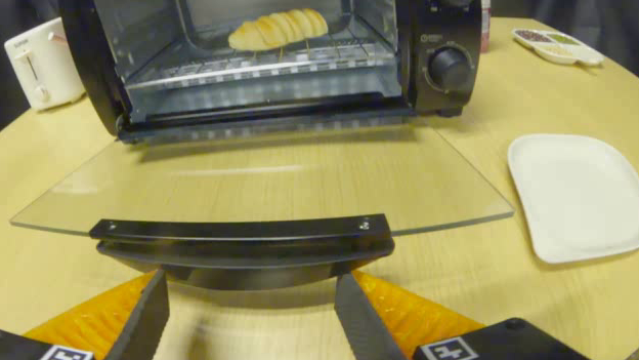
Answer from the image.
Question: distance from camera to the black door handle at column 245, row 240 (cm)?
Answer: It's roughly 12.4 centimetres from the lens.

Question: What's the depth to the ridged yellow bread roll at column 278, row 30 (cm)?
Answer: It's roughly 29.0 centimetres from the lens.

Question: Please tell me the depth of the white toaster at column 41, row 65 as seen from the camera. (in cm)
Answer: 36.7 centimetres, roughly.

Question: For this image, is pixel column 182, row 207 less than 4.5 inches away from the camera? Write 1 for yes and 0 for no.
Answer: 0

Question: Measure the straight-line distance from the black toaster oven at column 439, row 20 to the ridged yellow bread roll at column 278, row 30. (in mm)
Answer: 153 millimetres or so.

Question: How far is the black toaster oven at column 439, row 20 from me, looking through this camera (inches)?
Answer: About 8.9 inches from the camera.

